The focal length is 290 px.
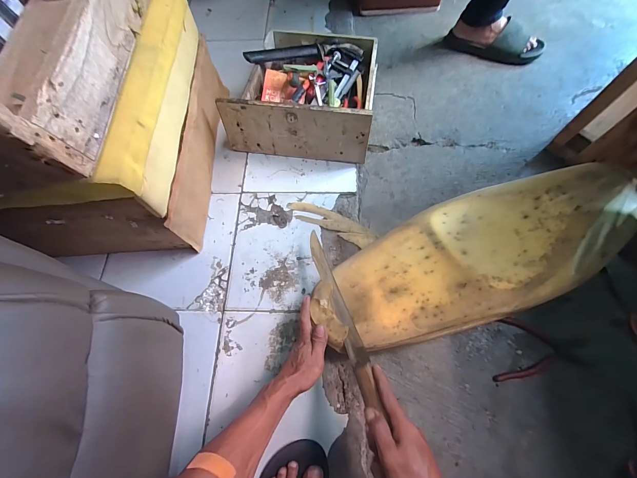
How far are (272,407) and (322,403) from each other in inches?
6.58

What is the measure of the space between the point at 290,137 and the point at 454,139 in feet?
1.441

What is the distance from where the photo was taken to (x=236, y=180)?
2.453ft

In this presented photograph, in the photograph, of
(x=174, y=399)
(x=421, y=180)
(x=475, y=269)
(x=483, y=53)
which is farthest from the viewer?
(x=483, y=53)

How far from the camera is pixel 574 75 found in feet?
2.754

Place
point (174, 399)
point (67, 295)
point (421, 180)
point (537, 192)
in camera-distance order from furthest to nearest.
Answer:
point (421, 180), point (537, 192), point (174, 399), point (67, 295)

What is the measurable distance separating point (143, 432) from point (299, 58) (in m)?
0.886

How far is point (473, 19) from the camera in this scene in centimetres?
82.9

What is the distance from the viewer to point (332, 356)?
0.590 meters

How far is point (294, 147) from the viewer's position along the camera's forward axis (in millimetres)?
736

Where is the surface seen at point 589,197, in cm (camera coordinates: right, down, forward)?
(49.9, -7.6, 53.3)

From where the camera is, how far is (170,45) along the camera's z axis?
561 mm

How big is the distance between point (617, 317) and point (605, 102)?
0.433m

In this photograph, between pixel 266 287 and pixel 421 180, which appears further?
pixel 421 180

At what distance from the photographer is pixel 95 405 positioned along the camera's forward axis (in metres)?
0.324

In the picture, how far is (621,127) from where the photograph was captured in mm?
590

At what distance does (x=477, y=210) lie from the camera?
0.591m

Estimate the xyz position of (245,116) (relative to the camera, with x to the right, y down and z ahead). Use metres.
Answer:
(-0.171, -0.287, 0.680)

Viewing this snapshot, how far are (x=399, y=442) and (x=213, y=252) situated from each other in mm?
519

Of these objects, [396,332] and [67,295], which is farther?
[396,332]

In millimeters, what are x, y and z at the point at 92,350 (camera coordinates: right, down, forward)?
(-255, 125, 326)

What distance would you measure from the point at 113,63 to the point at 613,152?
3.143 feet

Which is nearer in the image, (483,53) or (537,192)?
(537,192)
